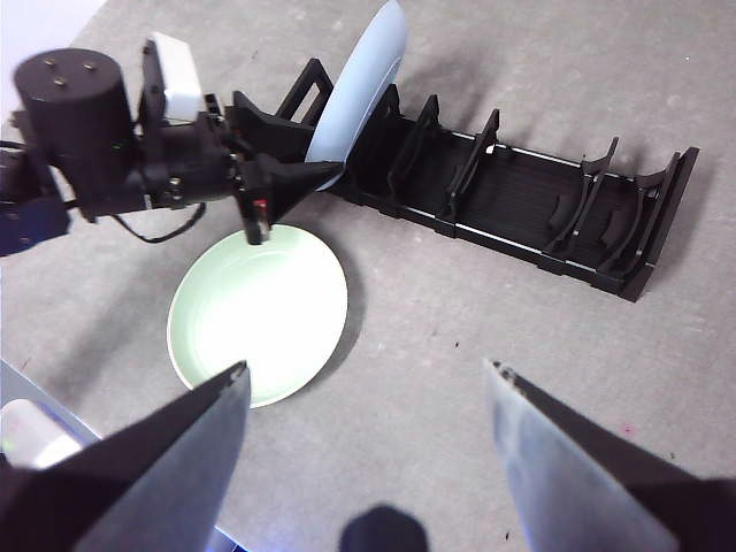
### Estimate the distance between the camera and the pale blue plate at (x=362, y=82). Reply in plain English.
It's about 16.8 inches away.

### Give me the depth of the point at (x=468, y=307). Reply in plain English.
I'd estimate 20.1 inches.

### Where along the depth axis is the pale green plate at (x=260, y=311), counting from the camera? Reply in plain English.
I'd estimate 22.0 inches.

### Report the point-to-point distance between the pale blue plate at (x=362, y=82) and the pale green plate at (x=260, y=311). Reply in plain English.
That's roughly 10.4 inches.

